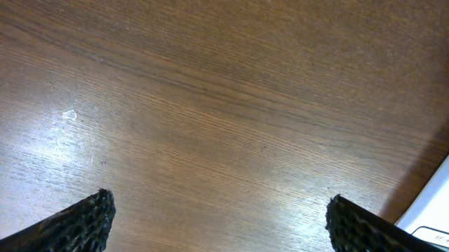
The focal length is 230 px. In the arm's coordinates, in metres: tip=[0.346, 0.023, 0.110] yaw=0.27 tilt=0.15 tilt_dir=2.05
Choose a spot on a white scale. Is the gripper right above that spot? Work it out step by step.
White scale: at (423, 221)
Where the gripper would land: (228, 123)
Offset right in the picture ≈ 0.184 m
Offset up in the picture ≈ -0.085 m
Picture right, in the arm's axes = (cos(yaw), sin(yaw)) = (cos(0.27), sin(0.27)) = (0.964, 0.267)
Picture up, in the arm's axes = (-sin(yaw), cos(yaw)) = (-0.267, 0.964)
Move = offset right × picture right + offset up × picture up = 0.184 × (0.964, 0.267) + (-0.085) × (-0.267, 0.964) = (0.200, -0.033) m
Goal = tip + move = (0.346, 0.023) + (0.200, -0.033) = (0.546, -0.010) m
Distance to move = √(0.200² + (-0.033)²) = 0.203 m
Lined up (within 0.02 m)? 0.203 ≥ 0.02, so no
